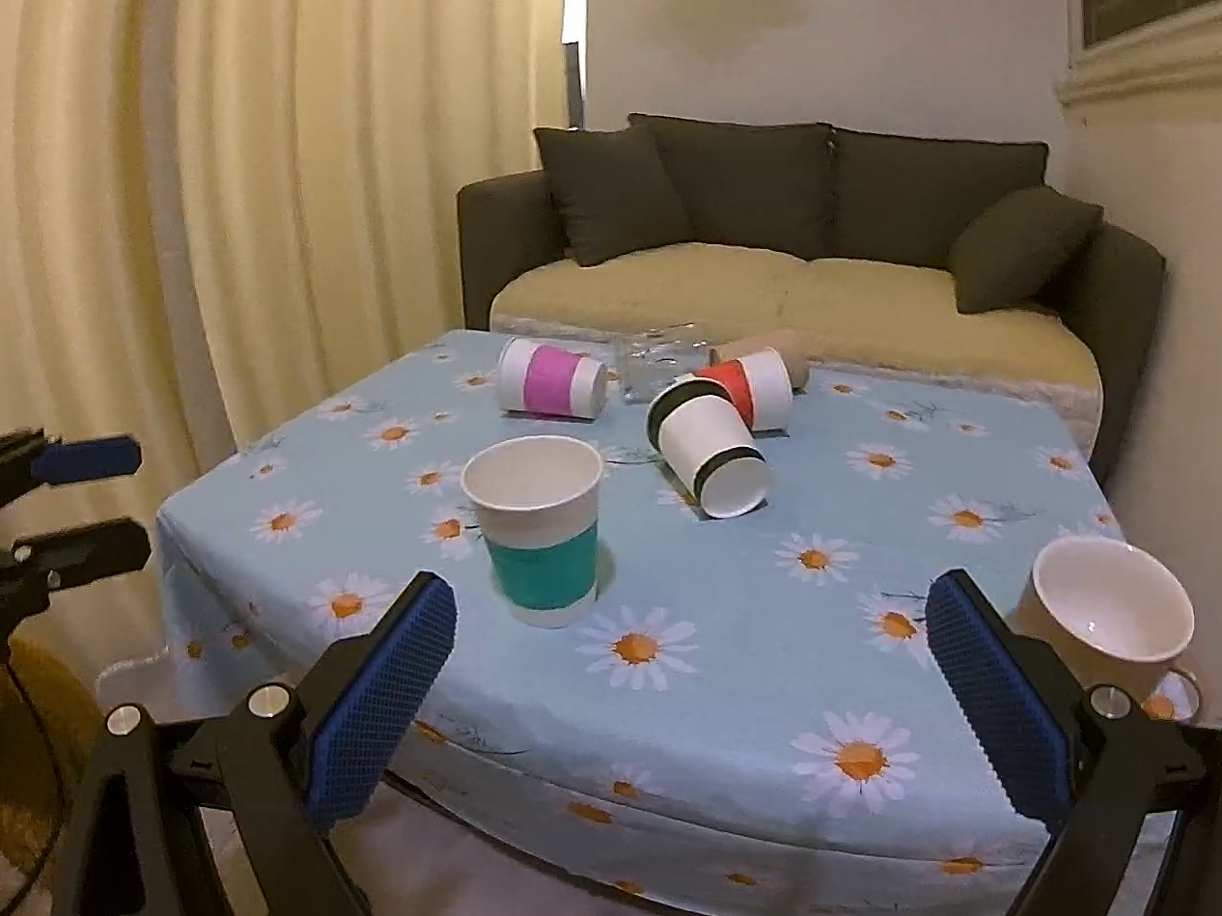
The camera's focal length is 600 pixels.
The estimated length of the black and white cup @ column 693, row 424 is 10.8 cm.
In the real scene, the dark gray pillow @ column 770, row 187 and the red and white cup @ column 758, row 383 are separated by 100.8 cm, point to point.
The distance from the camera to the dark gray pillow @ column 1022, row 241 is 92.8 cm.
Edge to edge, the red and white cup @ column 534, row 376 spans 6.2 cm.
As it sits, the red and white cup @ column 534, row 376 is 6.6 cm tall.
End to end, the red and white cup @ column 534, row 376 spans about 10.1 cm.
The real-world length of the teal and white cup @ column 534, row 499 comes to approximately 10.6 cm.
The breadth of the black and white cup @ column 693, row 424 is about 5.9 cm.
